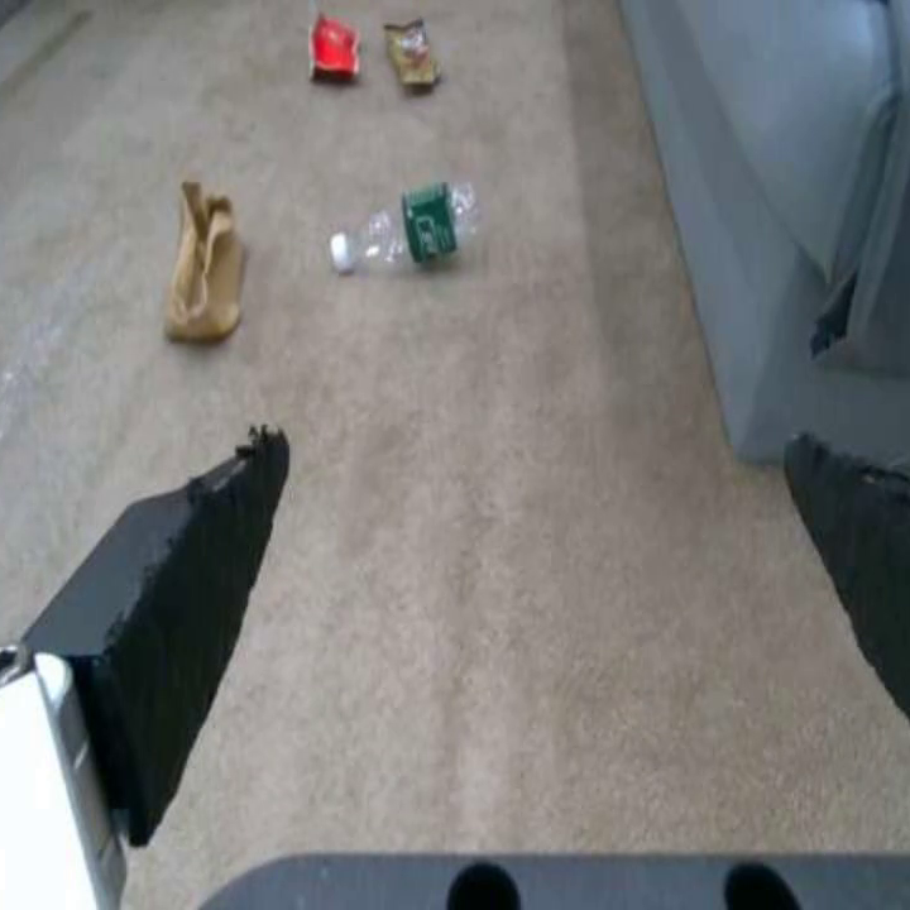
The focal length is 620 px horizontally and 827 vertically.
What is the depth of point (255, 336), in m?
0.679
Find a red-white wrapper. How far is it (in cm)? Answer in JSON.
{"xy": [333, 48], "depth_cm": 103.1}
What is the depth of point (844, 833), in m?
0.395
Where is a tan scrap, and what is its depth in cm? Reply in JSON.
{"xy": [204, 264], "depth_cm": 69.5}
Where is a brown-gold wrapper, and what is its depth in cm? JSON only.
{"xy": [412, 53], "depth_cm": 107.7}
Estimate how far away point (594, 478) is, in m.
0.561
